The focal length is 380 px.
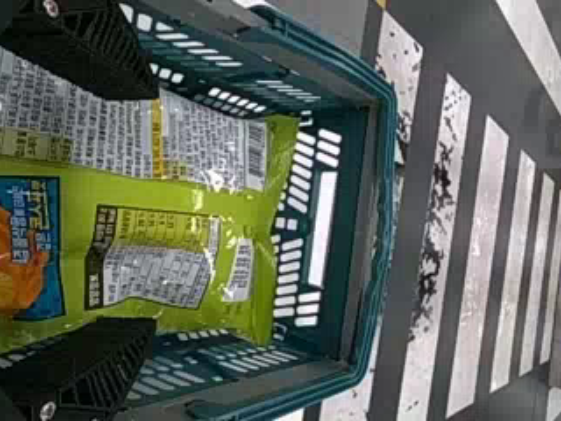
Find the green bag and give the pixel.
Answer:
(244,211)

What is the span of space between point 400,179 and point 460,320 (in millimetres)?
1359

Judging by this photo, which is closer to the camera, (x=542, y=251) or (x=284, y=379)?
(x=284, y=379)

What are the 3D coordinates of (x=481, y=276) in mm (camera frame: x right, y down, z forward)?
(1586, 521, 2915)

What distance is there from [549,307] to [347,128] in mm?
5713

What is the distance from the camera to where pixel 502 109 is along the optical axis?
2.97 meters

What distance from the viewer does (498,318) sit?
3283 millimetres

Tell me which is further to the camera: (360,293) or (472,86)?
(472,86)

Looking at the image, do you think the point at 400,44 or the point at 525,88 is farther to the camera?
the point at 525,88

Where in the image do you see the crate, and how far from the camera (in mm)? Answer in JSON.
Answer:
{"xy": [379, 218], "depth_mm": 251}

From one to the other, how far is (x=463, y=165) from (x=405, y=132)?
0.80 meters

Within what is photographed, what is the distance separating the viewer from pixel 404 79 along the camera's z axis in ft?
6.36

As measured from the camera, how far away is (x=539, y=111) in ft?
12.15

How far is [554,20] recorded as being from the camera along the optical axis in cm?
385.9

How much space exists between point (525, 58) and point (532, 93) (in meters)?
0.39

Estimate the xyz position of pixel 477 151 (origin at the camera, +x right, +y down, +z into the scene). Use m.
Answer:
(1.432, -0.427, 2.677)

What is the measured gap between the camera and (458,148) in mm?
2442

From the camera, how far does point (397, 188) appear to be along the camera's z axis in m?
1.97

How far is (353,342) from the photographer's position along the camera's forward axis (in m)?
0.25
